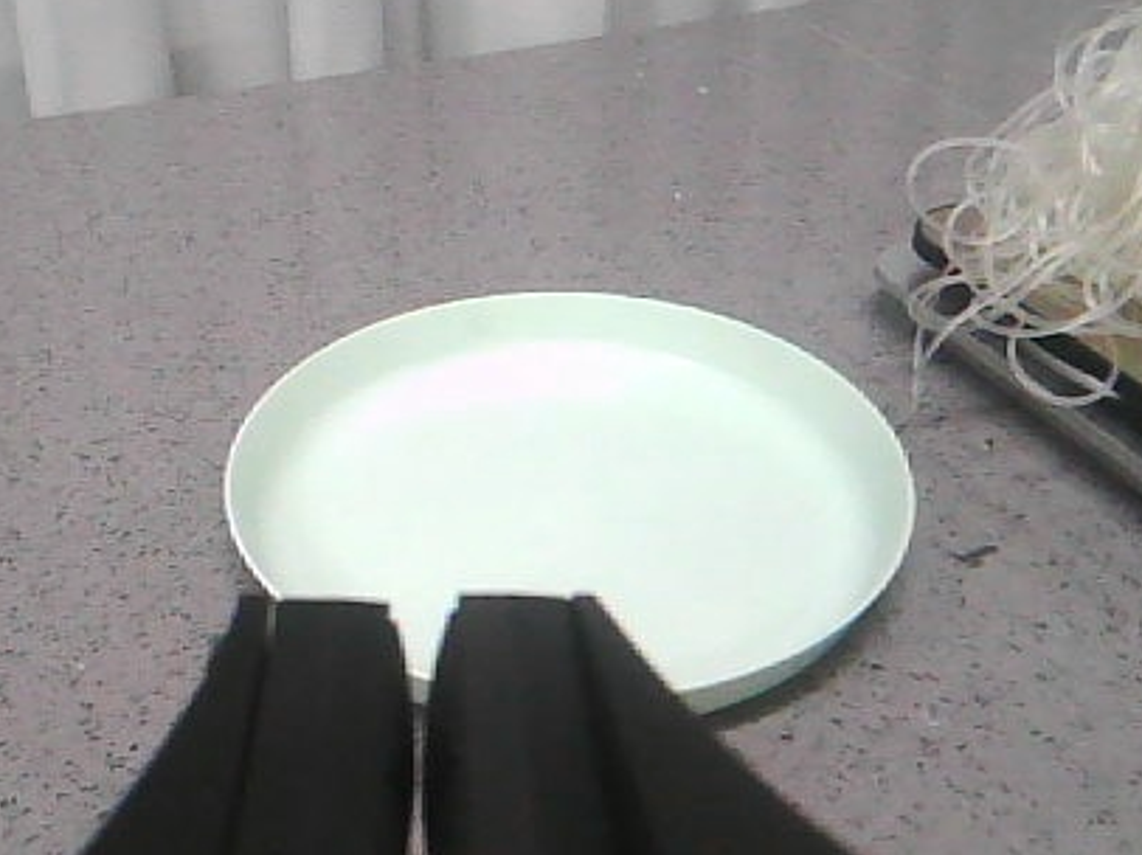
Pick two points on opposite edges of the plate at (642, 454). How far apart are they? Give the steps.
Physical size ≈ 17.8 cm
Edges: (226, 481), (911, 514)
Size in the image = √((911 - 226)² + (514 - 481)²) = 686 px
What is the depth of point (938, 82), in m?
0.659
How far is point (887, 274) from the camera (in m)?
0.461
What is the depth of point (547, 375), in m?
0.439
